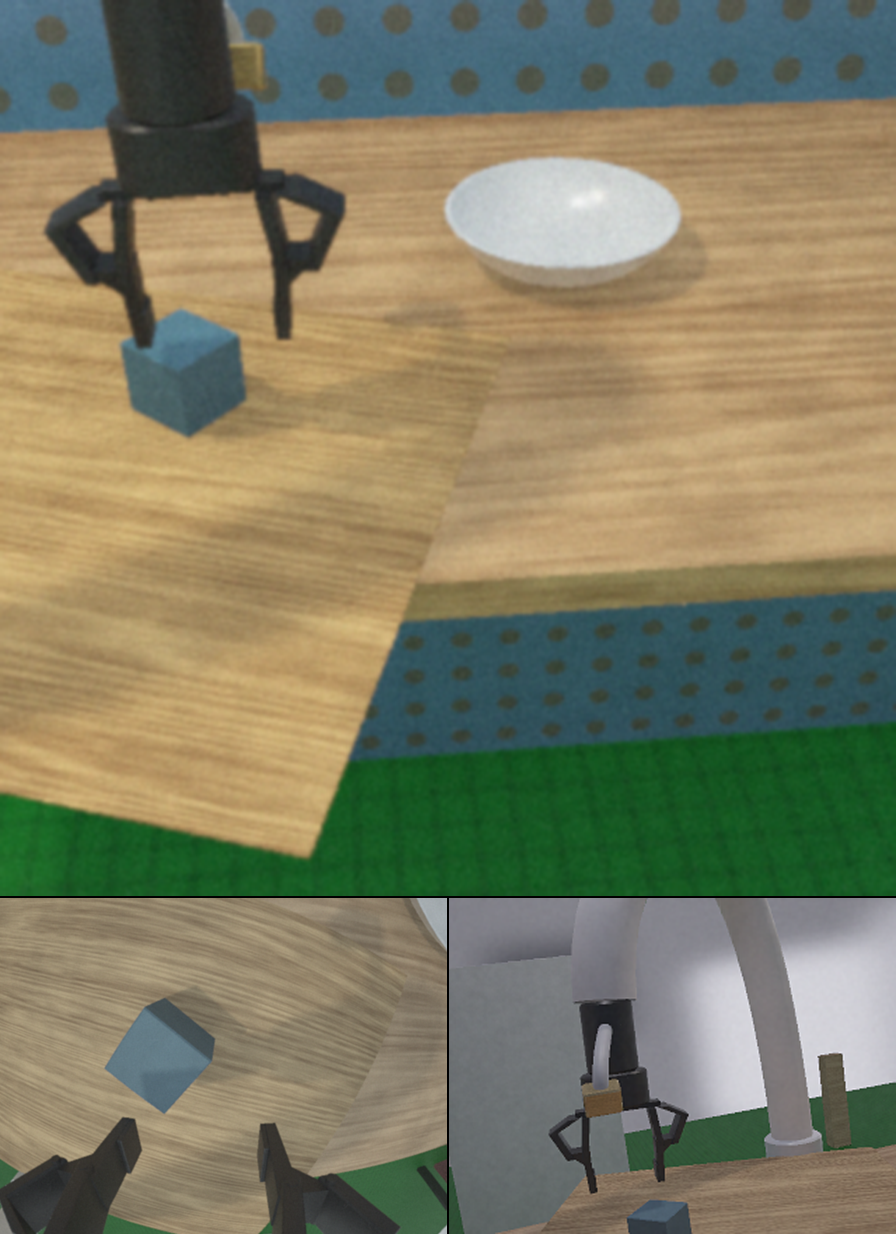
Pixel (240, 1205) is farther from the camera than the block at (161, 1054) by 12 cm.
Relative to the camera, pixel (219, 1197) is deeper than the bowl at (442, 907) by 12 cm.
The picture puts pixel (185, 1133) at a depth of 20 cm.
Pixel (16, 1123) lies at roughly 21 cm from the camera.
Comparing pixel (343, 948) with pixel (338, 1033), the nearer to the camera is pixel (343, 948).
